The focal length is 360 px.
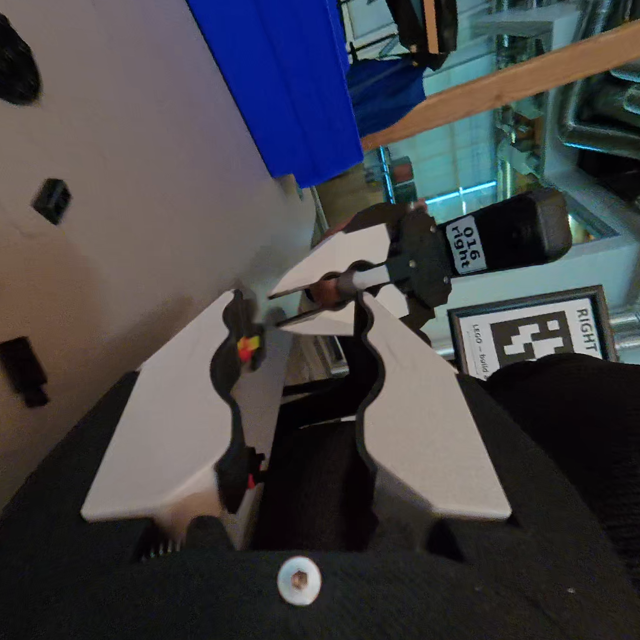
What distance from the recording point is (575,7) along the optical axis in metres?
3.309

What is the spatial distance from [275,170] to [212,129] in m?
0.120

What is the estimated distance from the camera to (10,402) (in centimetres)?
10.4

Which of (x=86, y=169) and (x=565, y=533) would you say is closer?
(x=565, y=533)

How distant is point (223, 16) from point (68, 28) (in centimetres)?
17.2

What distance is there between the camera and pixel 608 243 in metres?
2.851

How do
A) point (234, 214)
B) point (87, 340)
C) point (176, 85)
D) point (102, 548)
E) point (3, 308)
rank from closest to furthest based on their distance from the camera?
point (102, 548)
point (3, 308)
point (87, 340)
point (176, 85)
point (234, 214)

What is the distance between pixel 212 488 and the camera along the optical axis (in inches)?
2.59

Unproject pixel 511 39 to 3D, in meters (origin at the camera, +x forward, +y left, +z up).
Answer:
(4.617, -2.269, 3.361)

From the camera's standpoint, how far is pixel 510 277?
3.025 m

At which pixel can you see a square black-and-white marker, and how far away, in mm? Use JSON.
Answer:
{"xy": [533, 329], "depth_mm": 828}

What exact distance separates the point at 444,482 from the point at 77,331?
0.438 ft

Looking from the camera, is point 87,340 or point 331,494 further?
point 331,494

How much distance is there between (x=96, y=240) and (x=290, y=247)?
28.4cm

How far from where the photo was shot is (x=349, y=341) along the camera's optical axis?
408mm

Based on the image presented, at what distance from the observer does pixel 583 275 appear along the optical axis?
9.573ft

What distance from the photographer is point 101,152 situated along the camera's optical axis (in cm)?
16.3

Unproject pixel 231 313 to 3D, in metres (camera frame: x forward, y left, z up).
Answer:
(0.123, 0.031, 0.002)
